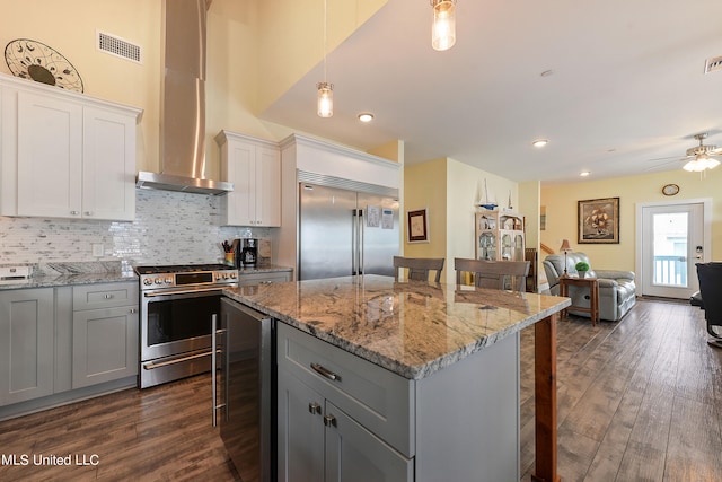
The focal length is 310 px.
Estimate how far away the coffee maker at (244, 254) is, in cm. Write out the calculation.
Endpoints: (245, 237), (245, 267)
Actual span ≈ 33.1 cm
Span in pixels = 267 - 237 = 30 px
Distance from the camera = focal length × actual span / span in pixels = 310 × 33.1 / 30 = 342.0 cm
